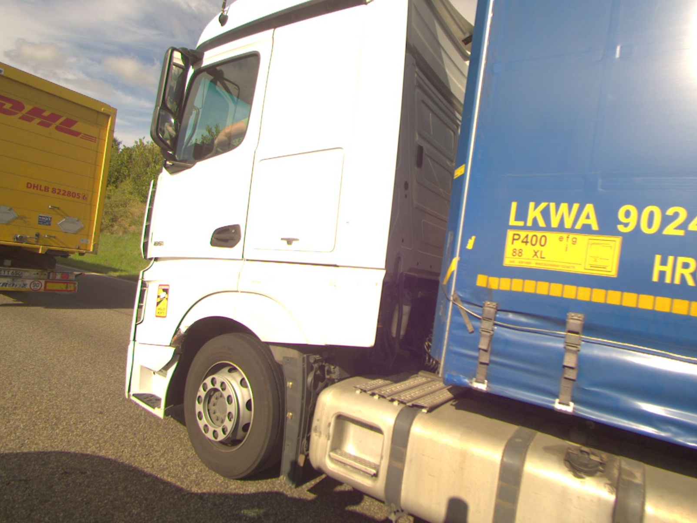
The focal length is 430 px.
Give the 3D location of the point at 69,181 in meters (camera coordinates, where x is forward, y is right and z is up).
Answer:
(8.57, -5.24, 1.45)

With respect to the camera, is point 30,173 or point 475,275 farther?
point 30,173

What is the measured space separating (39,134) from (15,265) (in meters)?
3.20

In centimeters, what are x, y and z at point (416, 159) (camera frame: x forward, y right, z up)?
(302, 49, 69)

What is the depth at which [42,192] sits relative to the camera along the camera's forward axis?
825 cm

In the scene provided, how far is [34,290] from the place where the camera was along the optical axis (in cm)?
855

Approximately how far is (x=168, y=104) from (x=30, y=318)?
6.64 m

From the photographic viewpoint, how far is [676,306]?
1.52 metres

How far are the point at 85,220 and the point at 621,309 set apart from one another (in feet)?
31.5

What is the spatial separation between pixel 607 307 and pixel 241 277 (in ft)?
7.31

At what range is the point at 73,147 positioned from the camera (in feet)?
28.1

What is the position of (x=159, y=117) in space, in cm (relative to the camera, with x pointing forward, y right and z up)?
(314, -131, 97)

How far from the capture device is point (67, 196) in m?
8.56

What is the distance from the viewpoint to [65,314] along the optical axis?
841cm

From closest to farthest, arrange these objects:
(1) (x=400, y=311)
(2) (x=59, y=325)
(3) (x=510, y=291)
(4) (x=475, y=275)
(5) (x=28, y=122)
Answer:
(3) (x=510, y=291)
(4) (x=475, y=275)
(1) (x=400, y=311)
(2) (x=59, y=325)
(5) (x=28, y=122)

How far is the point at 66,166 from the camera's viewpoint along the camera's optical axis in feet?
28.0

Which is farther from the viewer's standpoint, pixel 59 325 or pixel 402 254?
pixel 59 325

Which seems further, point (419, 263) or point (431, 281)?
point (431, 281)

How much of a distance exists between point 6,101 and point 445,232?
26.4ft

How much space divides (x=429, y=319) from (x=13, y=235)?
759cm

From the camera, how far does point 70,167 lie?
8.57 metres

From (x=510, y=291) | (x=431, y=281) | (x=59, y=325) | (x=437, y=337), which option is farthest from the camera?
(x=59, y=325)

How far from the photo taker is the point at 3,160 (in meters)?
7.77
